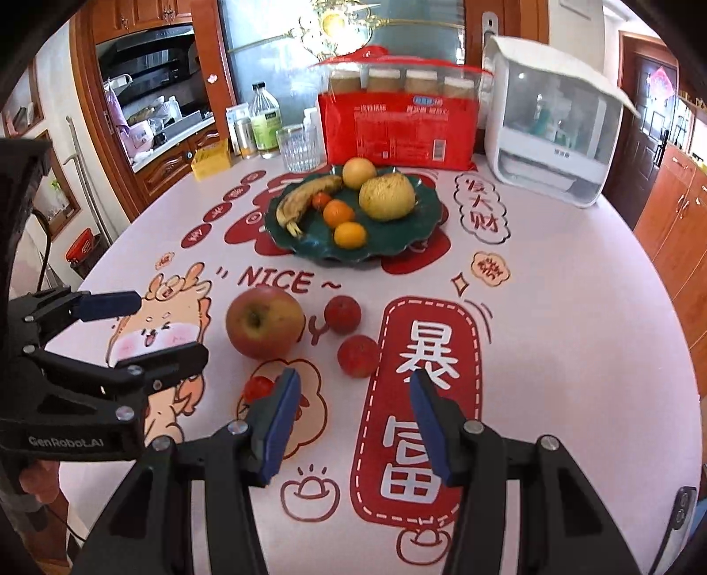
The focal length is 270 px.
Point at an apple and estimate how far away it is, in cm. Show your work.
Location: (264, 322)
Edge pixels: (241, 354), (286, 292)
Size in pixels = sqrt((286 - 241)**2 + (354 - 292)**2) = 77 px
True size ~ 6.1 cm
Distance from the camera = focal length * true size / size in pixels = 270 * 6.1 / 77 = 21.4 cm
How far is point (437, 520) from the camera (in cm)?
13.7
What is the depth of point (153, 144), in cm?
97.3
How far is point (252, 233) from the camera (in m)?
0.35
